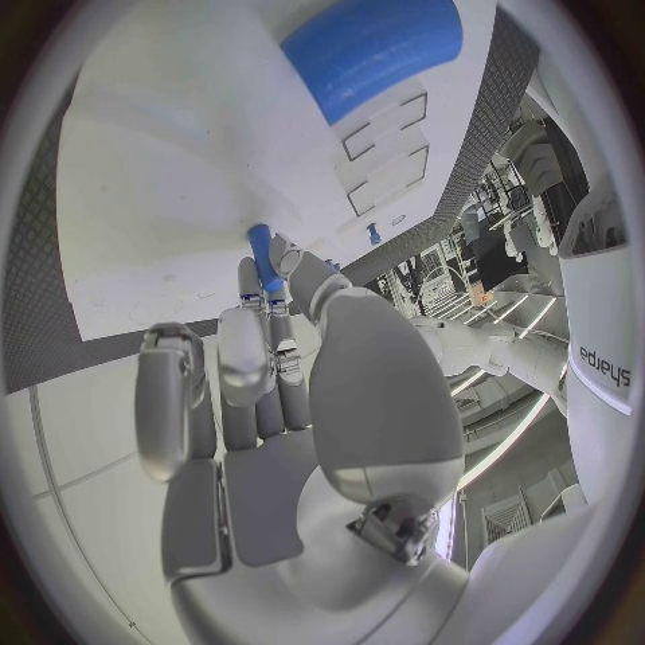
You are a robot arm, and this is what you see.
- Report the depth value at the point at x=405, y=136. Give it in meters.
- ~0.083 meters
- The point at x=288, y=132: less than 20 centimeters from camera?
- yes
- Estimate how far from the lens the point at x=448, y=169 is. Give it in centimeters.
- ~15.1 centimeters
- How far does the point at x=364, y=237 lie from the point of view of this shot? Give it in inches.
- ~9.7 inches
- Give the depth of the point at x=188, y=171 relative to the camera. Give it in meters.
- ~0.067 meters
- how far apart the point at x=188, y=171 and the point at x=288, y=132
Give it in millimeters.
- ~54 millimeters
